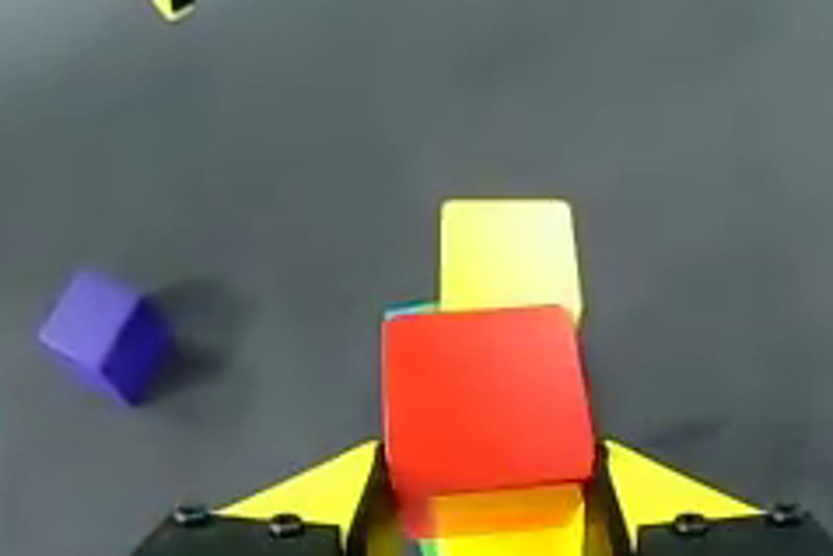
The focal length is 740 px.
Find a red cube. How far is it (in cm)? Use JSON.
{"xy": [481, 382], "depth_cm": 10.2}
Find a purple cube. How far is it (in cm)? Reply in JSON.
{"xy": [110, 333], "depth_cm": 20.5}
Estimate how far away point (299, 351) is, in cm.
23.9
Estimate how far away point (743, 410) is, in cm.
23.2
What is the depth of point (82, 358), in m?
0.198
